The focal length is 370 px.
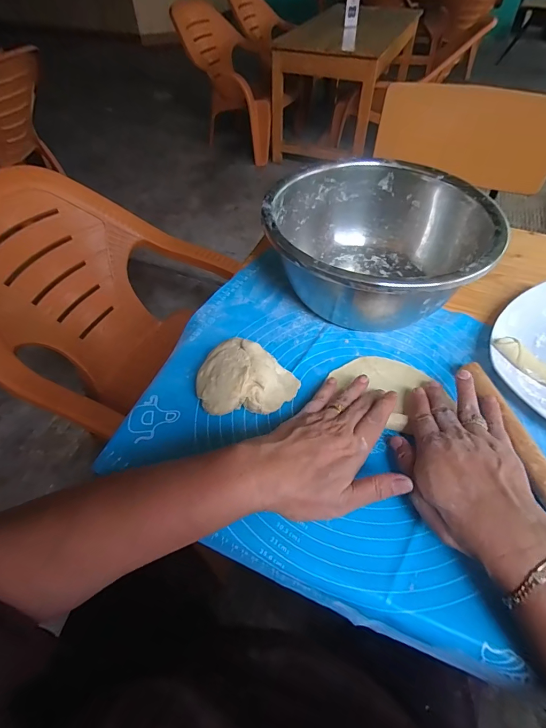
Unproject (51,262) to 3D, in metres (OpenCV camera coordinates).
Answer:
(-0.517, -0.236, 0.868)

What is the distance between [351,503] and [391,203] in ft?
1.411

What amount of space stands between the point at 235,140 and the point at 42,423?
181.8 cm

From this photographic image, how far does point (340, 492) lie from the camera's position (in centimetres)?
28.7

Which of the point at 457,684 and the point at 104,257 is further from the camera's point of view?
the point at 104,257

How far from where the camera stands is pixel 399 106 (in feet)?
2.891

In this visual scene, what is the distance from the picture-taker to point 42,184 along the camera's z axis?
2.779 feet

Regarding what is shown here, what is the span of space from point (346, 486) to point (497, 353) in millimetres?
240

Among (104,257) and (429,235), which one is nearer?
(429,235)

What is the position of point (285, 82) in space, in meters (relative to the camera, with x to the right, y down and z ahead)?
(0.063, -1.421, 1.877)

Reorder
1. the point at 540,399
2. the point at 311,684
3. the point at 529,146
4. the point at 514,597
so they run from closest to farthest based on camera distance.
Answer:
the point at 514,597, the point at 311,684, the point at 540,399, the point at 529,146

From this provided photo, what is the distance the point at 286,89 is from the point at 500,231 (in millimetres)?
1978

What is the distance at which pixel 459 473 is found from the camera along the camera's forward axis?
0.931ft

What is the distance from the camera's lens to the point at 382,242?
0.562 metres

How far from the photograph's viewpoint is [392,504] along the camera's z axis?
1.069 feet

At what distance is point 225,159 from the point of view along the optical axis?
2.102 m

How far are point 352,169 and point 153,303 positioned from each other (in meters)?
1.233

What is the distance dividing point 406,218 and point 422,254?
9.2cm

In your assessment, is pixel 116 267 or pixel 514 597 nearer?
pixel 514 597

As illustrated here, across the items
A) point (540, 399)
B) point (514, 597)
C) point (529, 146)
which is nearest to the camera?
point (514, 597)

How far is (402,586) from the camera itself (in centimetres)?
29.1

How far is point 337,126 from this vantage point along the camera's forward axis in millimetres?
1969

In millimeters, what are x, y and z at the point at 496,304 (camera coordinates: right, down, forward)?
(292, -78, 487)
